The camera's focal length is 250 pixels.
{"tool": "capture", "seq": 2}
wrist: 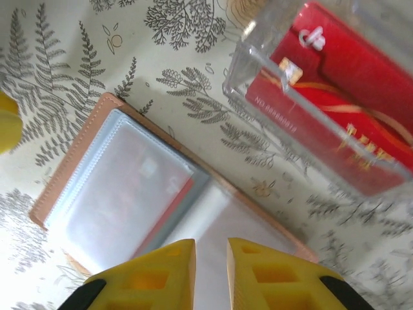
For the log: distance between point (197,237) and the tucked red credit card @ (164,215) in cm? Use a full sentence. From point (197,237) to the tucked red credit card @ (164,215) it is 2.3 cm.
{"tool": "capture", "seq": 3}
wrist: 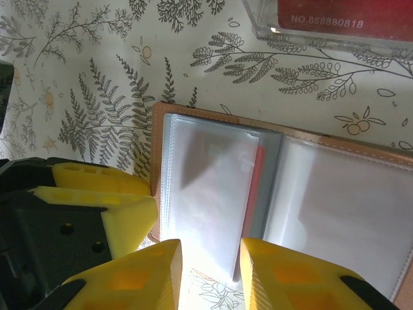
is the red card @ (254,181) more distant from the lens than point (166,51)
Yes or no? no
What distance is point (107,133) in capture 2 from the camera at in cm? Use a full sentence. Point (107,133) in capture 2 lies at roughly 15.0 cm from the camera.
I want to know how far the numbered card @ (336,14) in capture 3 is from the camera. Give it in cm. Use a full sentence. From the lens, the numbered card @ (336,14) in capture 3 is about 9.4 cm away.
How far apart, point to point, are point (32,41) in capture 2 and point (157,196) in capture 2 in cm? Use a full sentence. As the crow flies, point (32,41) in capture 2 to point (157,196) in capture 2 is 13.4 cm.
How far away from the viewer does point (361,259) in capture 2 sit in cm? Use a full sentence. Point (361,259) in capture 2 lies at roughly 14.7 cm from the camera.
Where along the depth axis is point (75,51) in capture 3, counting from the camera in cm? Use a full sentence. Point (75,51) in capture 3 lies at roughly 19.7 cm from the camera.
